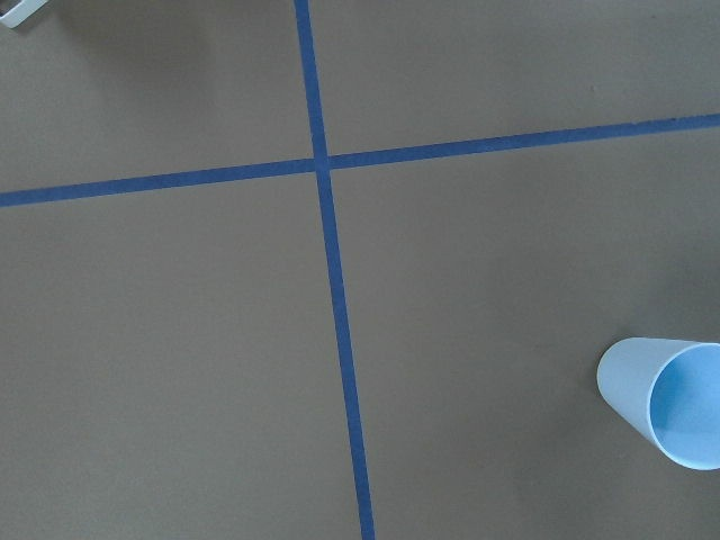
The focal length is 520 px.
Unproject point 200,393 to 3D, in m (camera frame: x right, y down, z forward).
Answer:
(-0.115, 0.086, 0.376)

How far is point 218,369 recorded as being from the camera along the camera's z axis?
0.38m

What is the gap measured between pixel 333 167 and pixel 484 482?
0.842 feet

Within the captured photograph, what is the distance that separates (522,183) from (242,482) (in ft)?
0.97

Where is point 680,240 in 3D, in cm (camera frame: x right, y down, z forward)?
(23.7, -2.4, 38.7)

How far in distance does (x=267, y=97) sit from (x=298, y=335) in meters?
0.17

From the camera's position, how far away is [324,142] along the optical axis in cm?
37.3

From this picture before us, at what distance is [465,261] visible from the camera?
14.99 inches

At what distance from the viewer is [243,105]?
0.37m

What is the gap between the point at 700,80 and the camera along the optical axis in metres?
0.38

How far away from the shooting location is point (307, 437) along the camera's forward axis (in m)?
0.38

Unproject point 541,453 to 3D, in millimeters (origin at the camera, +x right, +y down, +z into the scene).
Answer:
(135, 135, 389)

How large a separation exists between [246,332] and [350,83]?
19.2 centimetres

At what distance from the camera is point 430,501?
38.7 cm

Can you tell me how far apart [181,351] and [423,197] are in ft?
0.68

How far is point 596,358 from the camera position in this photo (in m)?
0.39

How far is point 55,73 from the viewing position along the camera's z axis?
1.192 feet

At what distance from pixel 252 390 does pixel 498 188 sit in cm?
23.1
